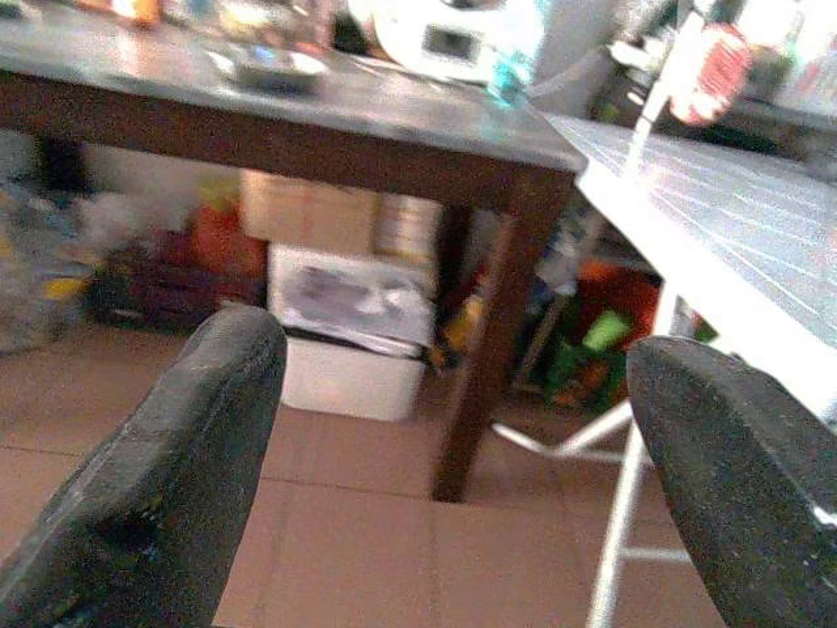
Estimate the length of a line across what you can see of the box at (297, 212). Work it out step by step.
True size ~ 28.9 cm
Endpoints: (242, 202), (375, 226)
Size in pixels = sqrt((375 - 242)**2 + (226 - 202)**2) = 135 px
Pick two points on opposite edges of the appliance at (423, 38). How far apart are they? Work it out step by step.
True size ~ 20.9 cm
Endpoints: (377, 36), (493, 43)
Size in pixels = sqrt((493 - 377)**2 + (43 - 36)**2) = 116 px
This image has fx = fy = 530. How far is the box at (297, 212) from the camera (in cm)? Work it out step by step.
Depth = focal length * true size / size in pixels = 530 * 28.9 / 135 = 113.5 cm
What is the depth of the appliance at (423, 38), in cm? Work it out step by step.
Depth = focal length * true size / size in pixels = 530 * 20.9 / 116 = 95.5 cm
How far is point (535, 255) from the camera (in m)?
0.738
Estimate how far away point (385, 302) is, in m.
1.092
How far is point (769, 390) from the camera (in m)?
0.075
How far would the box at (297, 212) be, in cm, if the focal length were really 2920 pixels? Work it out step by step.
Depth = focal length * true size / size in pixels = 2920 * 28.9 / 135 = 625.1 cm
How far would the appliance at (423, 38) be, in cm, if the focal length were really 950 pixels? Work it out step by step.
Depth = focal length * true size / size in pixels = 950 * 20.9 / 116 = 171.2 cm
